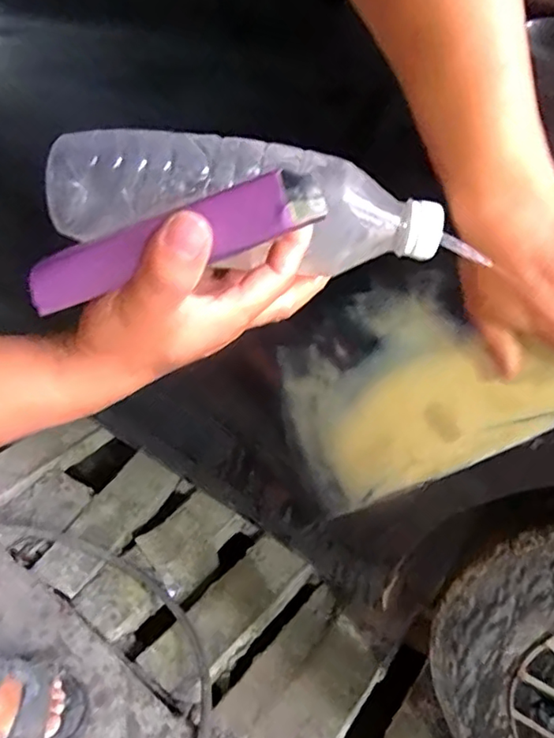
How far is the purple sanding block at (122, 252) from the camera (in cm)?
25.8
